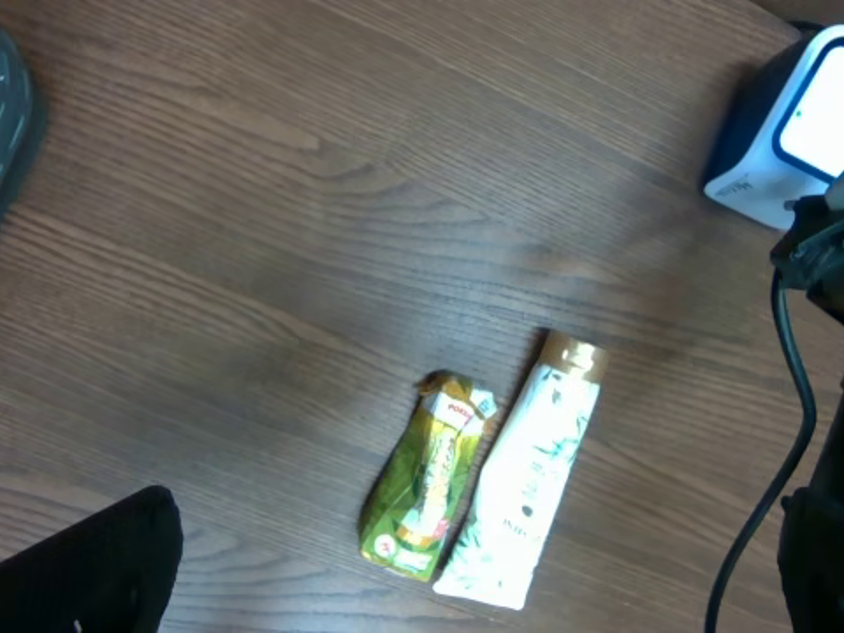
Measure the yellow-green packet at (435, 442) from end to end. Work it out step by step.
Real size ≈ 13.6 cm
Edge pixels: (388, 566), (461, 376)
Apparent size = √((461 − 388)² + (566 − 376)²) = 204 px
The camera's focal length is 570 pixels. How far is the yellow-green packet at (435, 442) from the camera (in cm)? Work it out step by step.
Distance = focal length × real size ÷ apparent size = 570 × 13.6 ÷ 204 = 38.0 cm
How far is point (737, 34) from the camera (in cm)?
46.0
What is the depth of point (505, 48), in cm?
42.5
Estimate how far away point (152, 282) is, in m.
0.386
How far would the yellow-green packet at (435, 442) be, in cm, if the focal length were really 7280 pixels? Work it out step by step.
Distance = focal length × real size ÷ apparent size = 7280 × 13.6 ÷ 204 = 485.3 cm
